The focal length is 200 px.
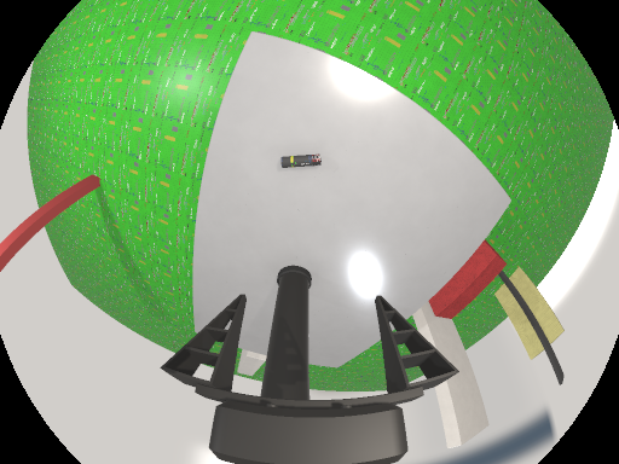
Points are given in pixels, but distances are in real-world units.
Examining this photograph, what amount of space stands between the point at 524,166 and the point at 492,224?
57.44 inches

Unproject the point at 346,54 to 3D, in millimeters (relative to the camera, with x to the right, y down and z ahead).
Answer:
(188, -905, 745)

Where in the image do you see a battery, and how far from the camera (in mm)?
(300,161), 341 mm

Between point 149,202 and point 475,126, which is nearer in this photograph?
point 475,126

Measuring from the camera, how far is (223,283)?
0.550m

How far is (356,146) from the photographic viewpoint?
342 millimetres

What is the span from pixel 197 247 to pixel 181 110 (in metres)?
0.981

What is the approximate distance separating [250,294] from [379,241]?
0.394 metres

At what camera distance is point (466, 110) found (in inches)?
32.48

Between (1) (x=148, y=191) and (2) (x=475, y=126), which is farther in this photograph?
(1) (x=148, y=191)

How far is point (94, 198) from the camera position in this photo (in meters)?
1.175

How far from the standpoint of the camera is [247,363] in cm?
120.0

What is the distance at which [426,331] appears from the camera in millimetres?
1148

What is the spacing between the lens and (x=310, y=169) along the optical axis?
36.9 cm

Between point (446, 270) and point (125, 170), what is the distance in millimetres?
2021

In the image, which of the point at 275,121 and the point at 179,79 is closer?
the point at 275,121

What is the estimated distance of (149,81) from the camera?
2.428 feet

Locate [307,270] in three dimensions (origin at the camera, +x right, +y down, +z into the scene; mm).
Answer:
(-5, 97, 508)
